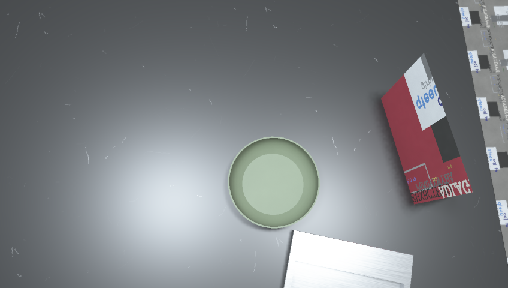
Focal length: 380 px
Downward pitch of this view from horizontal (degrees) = 76
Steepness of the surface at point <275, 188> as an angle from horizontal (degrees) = 0
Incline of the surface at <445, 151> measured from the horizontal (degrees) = 90
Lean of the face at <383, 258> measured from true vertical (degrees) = 90
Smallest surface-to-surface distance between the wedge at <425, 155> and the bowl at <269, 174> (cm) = 9.4
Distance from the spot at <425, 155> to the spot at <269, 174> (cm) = 14.9
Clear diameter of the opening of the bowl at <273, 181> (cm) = 8.8
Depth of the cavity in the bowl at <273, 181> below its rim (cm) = 1.8
